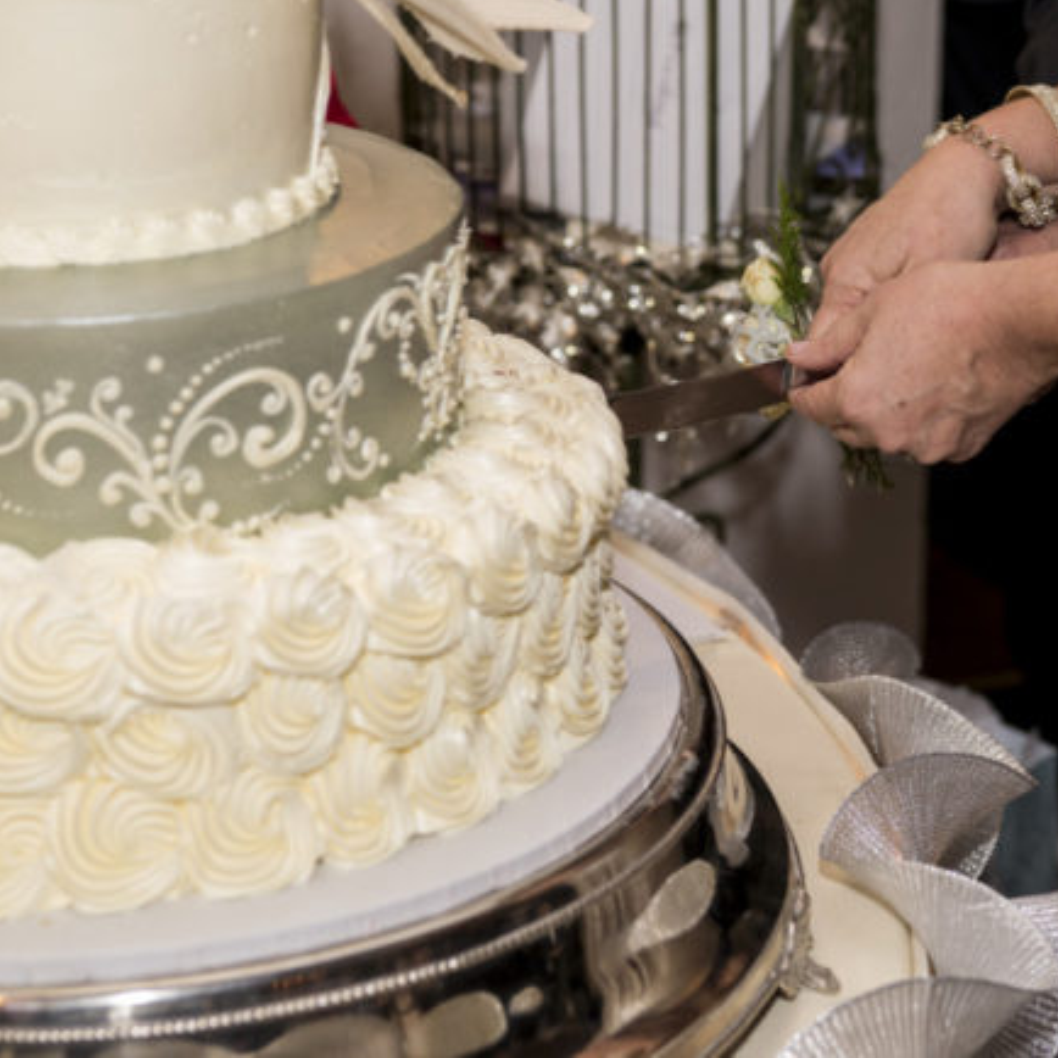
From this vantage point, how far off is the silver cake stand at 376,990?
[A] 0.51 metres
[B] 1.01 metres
B
